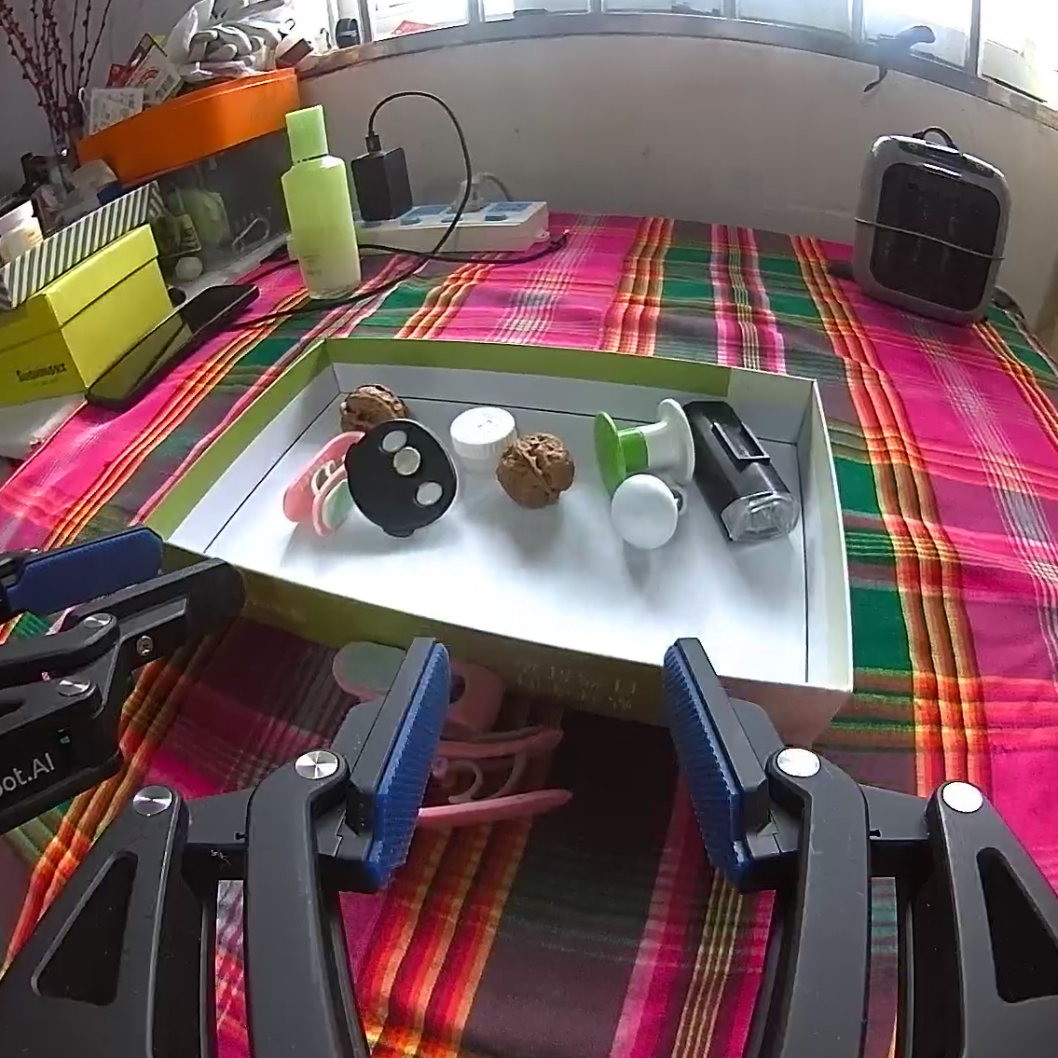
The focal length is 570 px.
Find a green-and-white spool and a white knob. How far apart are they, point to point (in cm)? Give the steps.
Green-and-white spool: at (641, 445), depth ≈ 21.1 cm
White knob: at (646, 513), depth ≈ 19.6 cm
Difference across the image ≈ 2.5 cm
Depth difference = 21.1 - 19.6 = 1.5 cm
Total distance = sqrt(difference across the image^2 + depth difference^2) = sqrt(2.5^2 + 1.5^2) = 2.9 cm
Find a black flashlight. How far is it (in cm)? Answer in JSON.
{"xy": [739, 468], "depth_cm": 20.2}
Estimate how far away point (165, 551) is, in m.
0.17
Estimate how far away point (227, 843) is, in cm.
6.1
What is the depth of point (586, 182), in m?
0.56
